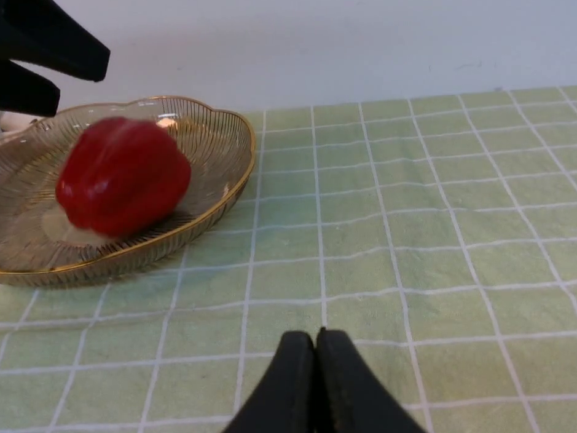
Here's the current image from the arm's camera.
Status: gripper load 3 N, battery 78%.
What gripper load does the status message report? The reported gripper load is 3 N.
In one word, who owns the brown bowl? Unknown
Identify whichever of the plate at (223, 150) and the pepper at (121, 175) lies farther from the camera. plate
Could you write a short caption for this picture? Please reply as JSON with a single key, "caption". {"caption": "A shallow brown bowl holding a rounded red object on a green surface with a grid pattern"}
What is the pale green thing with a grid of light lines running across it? It is a flat surface with a tile-like pattern.
